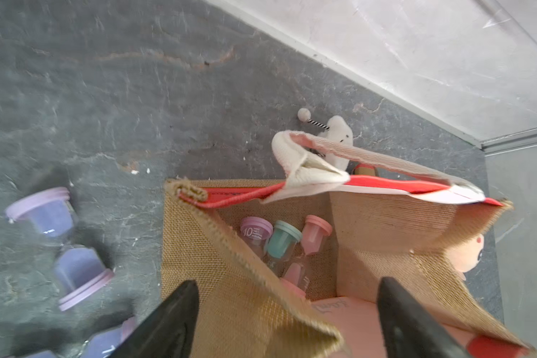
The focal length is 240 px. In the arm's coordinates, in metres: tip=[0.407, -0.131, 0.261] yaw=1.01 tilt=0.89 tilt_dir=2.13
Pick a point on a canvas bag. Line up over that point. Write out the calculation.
Canvas bag: pixel (440, 217)
Where the gripper would land: (195, 258)
Gap right in the image ≈ 0.163 m
Gap up in the image ≈ 0.036 m
Image right, in the arm's axes = (cos(yaw), sin(yaw)) = (cos(1.01), sin(1.01)) = (0.532, 0.847)
Image up, in the arm's axes = (-sin(yaw), cos(yaw)) = (-0.847, 0.532)
Move = gap right · image right + gap up · image up = 0.163 · (0.532, 0.847) + 0.036 · (-0.847, 0.532) = (0.056, 0.157) m
Target = tip + move = (0.407, -0.131) + (0.056, 0.157) = (0.463, 0.026) m
Distance to move = √(0.056² + 0.157²) = 0.167 m
Lined up before the move (within 0.02 m)? 0.167 ≥ 0.02, so no
